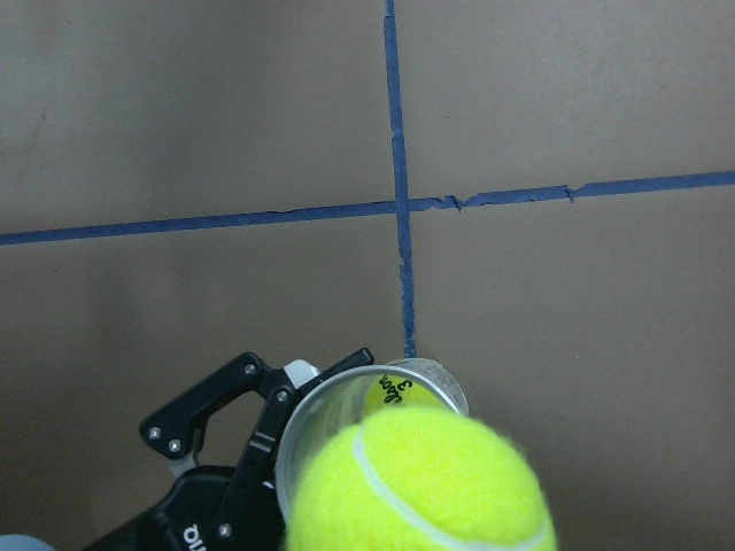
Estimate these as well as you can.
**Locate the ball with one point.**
(x=420, y=487)

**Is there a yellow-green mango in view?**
No.

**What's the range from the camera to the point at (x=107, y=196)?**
About 46.0cm.

